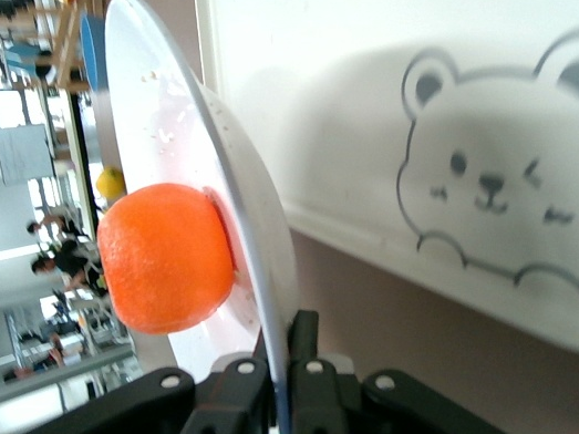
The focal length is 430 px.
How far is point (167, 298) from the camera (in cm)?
17.9
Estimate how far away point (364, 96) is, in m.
0.243
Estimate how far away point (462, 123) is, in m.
0.192
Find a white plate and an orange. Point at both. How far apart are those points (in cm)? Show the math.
White plate: at (179, 135), depth: about 22.7 cm
Orange: at (162, 240), depth: about 17.9 cm
Difference across the image: about 5.0 cm
Depth difference = 22.7 - 17.9 = 4.8 cm
Total distance = sqrt(difference across the image^2 + depth difference^2) = sqrt(5.0^2 + 4.8^2) = 6.9 cm
